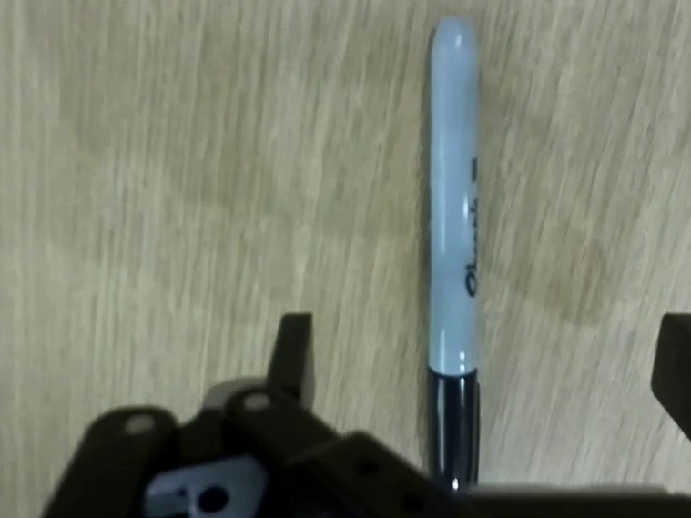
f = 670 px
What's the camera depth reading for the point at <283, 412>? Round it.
It's roughly 0.11 meters from the lens.
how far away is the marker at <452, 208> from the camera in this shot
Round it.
I'd say 0.16 meters.
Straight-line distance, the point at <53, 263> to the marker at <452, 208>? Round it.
Roughly 0.10 meters in a straight line.
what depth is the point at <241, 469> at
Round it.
Approximately 0.11 meters.
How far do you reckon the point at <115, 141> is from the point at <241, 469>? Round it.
Roughly 0.09 meters.
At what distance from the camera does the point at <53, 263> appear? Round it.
It's 0.17 meters away.
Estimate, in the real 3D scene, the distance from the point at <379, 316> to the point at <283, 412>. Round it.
Close to 0.06 meters.
